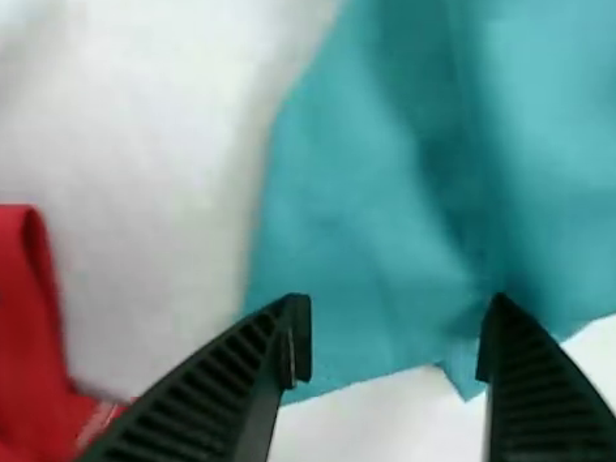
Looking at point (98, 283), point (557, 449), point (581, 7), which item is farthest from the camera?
point (98, 283)

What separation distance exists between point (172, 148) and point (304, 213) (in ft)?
0.11

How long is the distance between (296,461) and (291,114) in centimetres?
10.3

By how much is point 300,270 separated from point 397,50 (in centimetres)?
5.7

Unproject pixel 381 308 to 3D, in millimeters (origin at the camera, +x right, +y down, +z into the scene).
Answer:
(19, 20, 148)

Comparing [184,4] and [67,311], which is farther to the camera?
[67,311]

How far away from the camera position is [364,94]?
0.13 meters

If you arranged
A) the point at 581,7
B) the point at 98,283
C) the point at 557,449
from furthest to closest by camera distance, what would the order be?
the point at 98,283, the point at 581,7, the point at 557,449

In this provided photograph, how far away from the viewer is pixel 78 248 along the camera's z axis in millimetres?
151

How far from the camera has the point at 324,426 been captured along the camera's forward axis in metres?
0.17

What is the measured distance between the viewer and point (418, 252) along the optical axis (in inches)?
5.51

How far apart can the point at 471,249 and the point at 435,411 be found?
5.2 centimetres

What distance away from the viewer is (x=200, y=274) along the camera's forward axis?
0.15 metres

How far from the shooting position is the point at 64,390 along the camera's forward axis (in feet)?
0.51

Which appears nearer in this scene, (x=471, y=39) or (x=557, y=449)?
(x=557, y=449)

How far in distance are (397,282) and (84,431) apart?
0.09 metres

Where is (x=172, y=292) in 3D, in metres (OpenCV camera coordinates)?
(-0.035, 0.016, 0.154)

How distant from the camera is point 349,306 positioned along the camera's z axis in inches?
5.89

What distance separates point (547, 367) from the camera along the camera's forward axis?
101 mm

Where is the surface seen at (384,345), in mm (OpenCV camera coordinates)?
(20, 30, 153)

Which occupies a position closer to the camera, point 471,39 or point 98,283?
point 471,39

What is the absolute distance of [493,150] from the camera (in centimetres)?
12.9

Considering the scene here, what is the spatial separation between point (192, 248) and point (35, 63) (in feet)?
0.18
